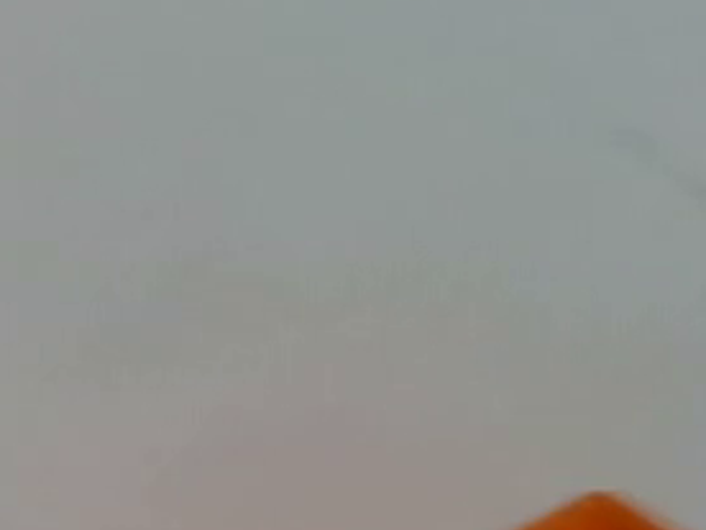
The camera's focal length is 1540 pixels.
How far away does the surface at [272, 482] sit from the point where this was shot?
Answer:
56.1 cm
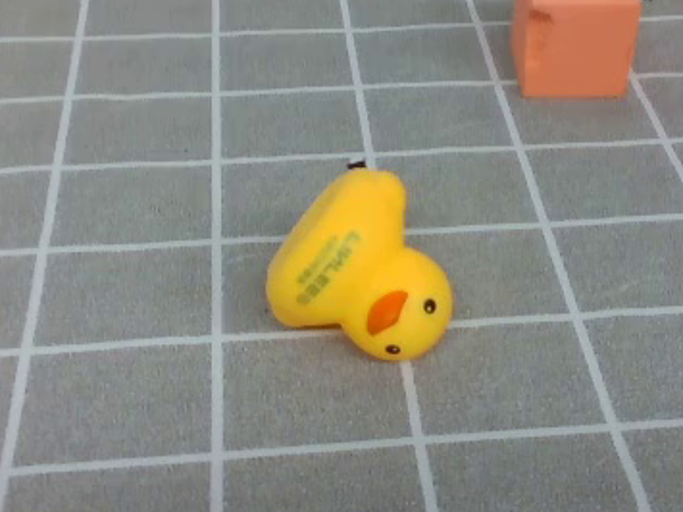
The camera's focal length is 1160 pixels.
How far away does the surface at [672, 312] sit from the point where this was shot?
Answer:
31.4 cm
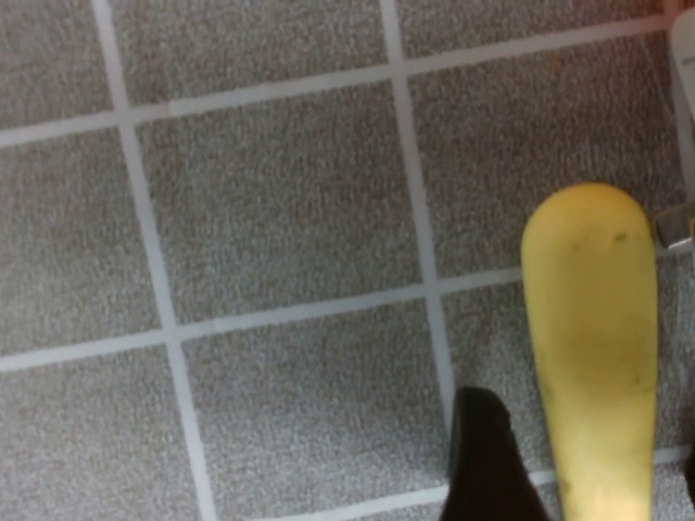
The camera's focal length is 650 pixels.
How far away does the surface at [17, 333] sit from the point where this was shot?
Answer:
12.2 cm
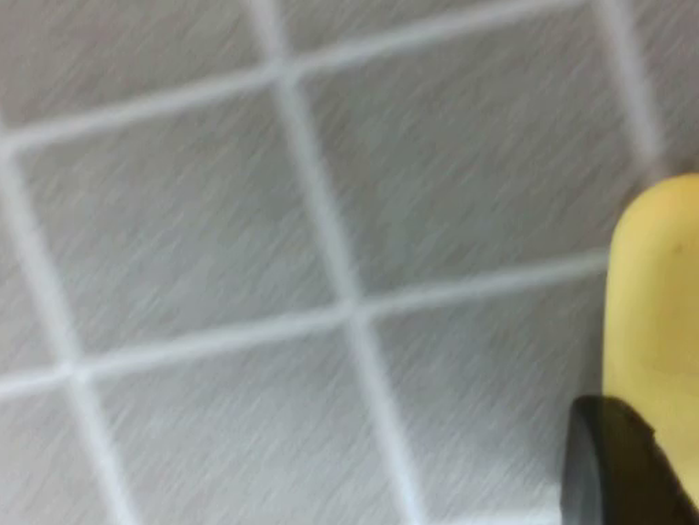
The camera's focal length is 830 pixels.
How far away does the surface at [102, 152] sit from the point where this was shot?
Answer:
13.6 cm
